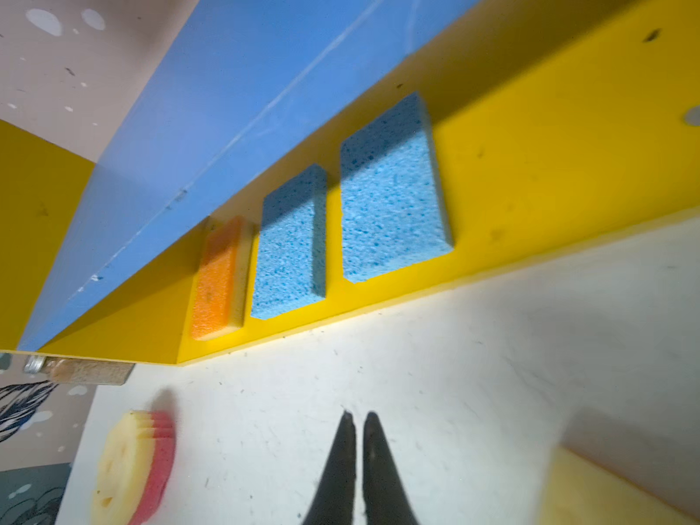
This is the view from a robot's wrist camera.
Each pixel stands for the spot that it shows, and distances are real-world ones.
The distance separating point [629, 182] and point [414, 361] is roughly 5.3 in.
The distance separating point [460, 201] and point [603, 18] is roughly 4.6 in.
The distance separating point [105, 332] and point [183, 287] is roughly 3.6 in.
Between point [105, 332] and point [183, 287], the greater distance from the camera belongs to point [183, 287].
Point [460, 201] lies at roughly 7.0 in from the camera.
Judging by eye, point [414, 361] is 7.1 in from the camera.
The depth of point [223, 342] exceeds that of point [603, 18] by 5.8 in.
